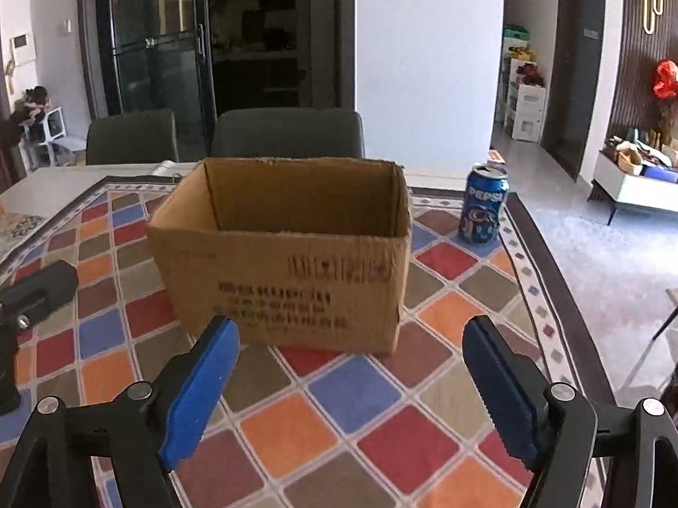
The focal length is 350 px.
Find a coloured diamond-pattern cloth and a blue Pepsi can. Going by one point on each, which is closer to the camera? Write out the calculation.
Coloured diamond-pattern cloth: pixel (328, 459), depth ≈ 24.6 cm
Blue Pepsi can: pixel (487, 182), depth ≈ 45.7 cm
Depths: 24.6 < 45.7
Closer: coloured diamond-pattern cloth
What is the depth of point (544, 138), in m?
3.13
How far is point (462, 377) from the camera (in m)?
0.32
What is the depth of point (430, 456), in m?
0.24
